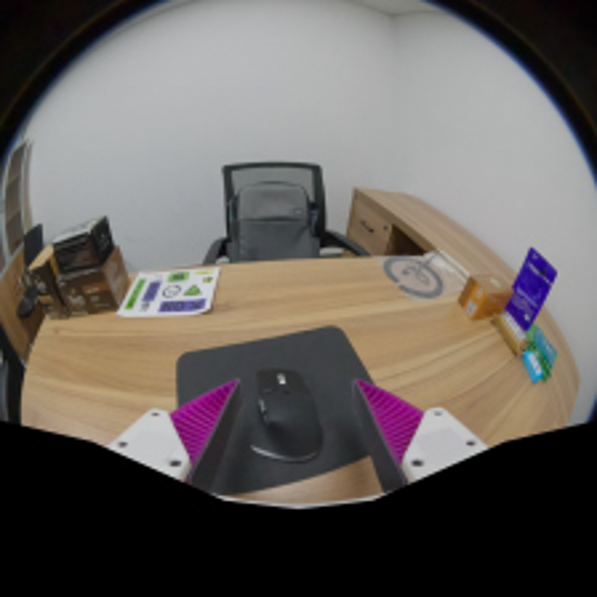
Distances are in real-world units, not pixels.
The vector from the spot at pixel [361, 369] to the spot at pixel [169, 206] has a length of 62 inches.
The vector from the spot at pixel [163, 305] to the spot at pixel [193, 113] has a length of 53 inches.
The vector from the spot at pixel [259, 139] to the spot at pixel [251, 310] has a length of 52 inches.
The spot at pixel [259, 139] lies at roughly 48 inches from the camera.
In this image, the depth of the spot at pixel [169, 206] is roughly 52 inches.
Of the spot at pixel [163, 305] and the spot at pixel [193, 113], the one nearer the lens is the spot at pixel [163, 305].
